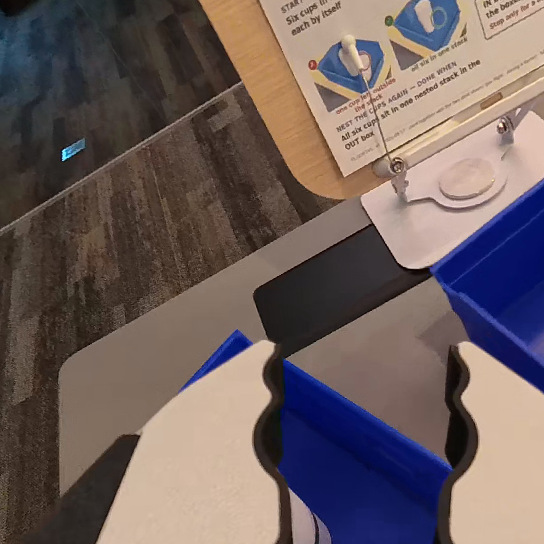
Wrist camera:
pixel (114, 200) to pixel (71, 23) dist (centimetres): 300
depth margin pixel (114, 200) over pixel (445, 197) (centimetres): 210
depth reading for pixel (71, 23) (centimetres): 504
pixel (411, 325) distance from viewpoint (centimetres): 47
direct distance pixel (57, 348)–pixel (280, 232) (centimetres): 97
